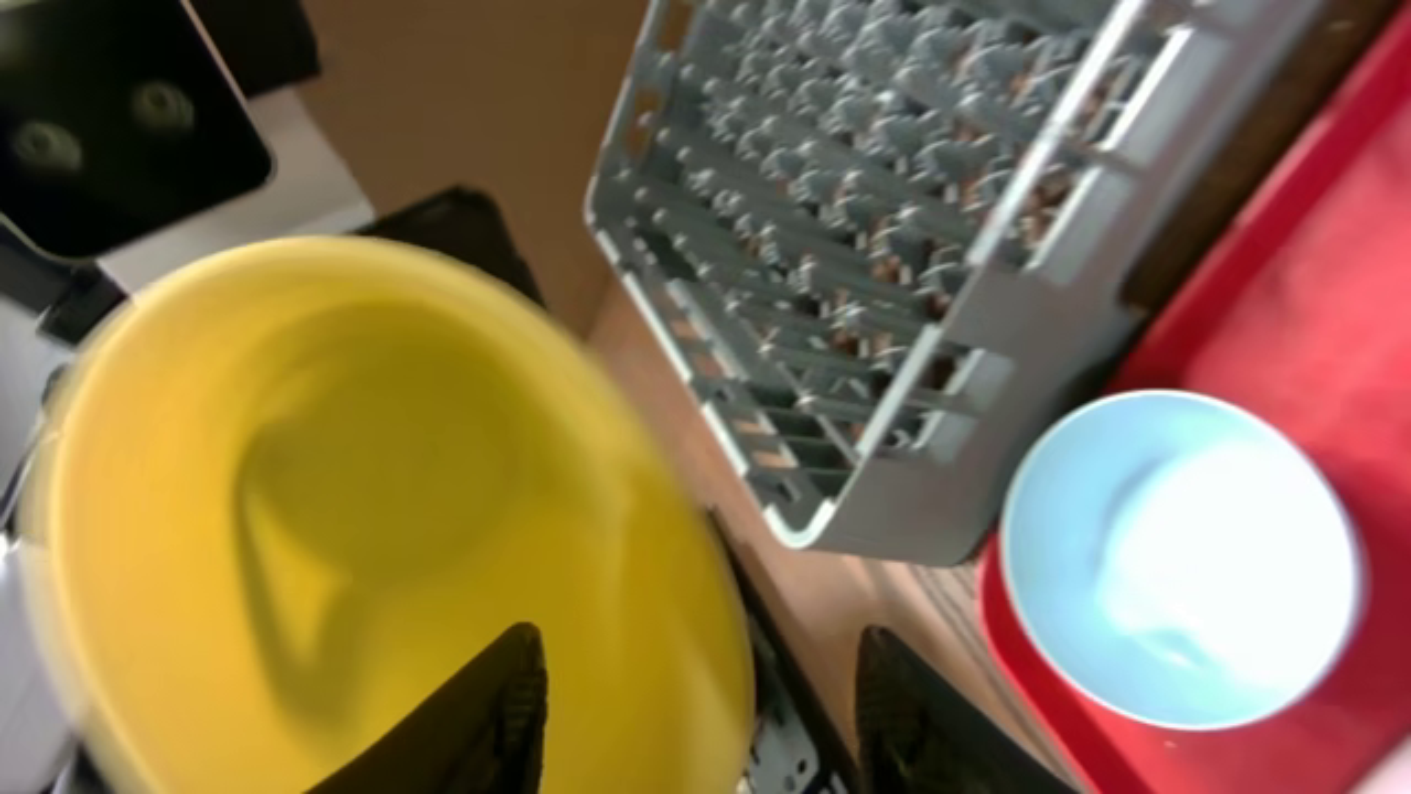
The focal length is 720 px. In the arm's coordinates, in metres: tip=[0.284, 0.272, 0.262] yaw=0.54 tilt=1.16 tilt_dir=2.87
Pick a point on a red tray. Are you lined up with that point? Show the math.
Red tray: at (1282, 331)
Where the gripper would land, going straight down: (1345, 640)
Gap right in the image ~ -0.010 m
Gap up in the image ~ 0.111 m
Image right, in the arm's axes = (cos(yaw), sin(yaw)) = (cos(0.54), sin(0.54)) = (0.858, 0.514)
Image up, in the arm's axes = (-sin(yaw), cos(yaw)) = (-0.514, 0.858)
Move = gap right * image right + gap up * image up = -0.010 * (0.858, 0.514) + 0.111 * (-0.514, 0.858) = (-0.066, 0.090) m
New position = tip + move = (0.284, 0.272) + (-0.066, 0.090) = (0.218, 0.362) m
Distance to move = sqrt((-0.066)**2 + 0.090**2) = 0.112 m
Lined up (within 0.02 m)? 0.112 >= 0.02, so no
